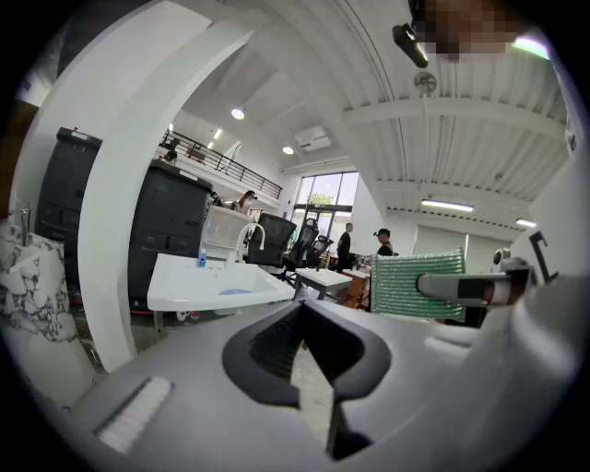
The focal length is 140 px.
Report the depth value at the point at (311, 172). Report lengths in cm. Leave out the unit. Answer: 699.2
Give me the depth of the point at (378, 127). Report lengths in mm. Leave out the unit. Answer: 1529
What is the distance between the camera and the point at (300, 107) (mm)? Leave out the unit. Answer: 3689
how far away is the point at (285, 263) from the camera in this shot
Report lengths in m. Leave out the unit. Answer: 2.020
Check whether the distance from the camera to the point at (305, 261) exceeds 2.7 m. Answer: nope
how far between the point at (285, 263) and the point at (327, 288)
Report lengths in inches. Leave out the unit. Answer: 36.7
